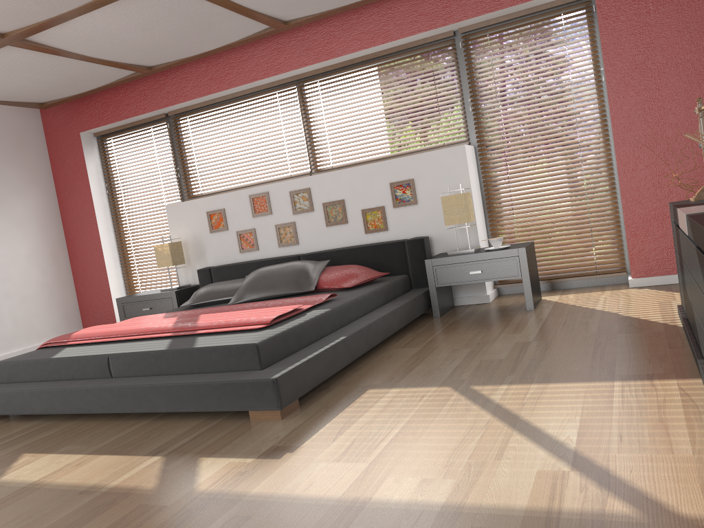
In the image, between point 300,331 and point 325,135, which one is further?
point 325,135

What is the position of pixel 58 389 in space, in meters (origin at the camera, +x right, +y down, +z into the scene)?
(-1.49, 0.64, 3.10)

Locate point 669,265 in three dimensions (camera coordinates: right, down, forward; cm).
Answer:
(217, 1, 417)

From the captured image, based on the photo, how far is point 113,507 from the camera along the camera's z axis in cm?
196

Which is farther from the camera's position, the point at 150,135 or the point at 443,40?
the point at 150,135

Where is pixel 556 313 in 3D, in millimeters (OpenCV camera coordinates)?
(1280, 312, 3814)

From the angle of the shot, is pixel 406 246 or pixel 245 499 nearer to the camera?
pixel 245 499

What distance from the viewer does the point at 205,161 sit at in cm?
591

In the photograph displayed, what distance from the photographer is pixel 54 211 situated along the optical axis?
641cm

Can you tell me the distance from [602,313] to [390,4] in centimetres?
281

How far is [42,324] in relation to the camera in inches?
241

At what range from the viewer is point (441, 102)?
4.90 m

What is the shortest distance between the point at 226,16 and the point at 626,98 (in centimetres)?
284

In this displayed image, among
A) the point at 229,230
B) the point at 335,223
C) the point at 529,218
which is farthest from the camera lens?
the point at 229,230

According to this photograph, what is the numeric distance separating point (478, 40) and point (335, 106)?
129cm

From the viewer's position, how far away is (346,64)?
5.10 meters

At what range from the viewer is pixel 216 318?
3.44 meters

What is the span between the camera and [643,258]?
423cm

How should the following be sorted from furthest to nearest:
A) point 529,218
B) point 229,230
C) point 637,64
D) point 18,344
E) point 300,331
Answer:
point 18,344
point 229,230
point 529,218
point 637,64
point 300,331

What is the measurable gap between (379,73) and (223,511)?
401 centimetres

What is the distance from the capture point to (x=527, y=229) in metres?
4.69

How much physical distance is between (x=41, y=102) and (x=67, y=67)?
1.31 m

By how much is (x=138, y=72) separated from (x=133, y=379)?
11.2ft
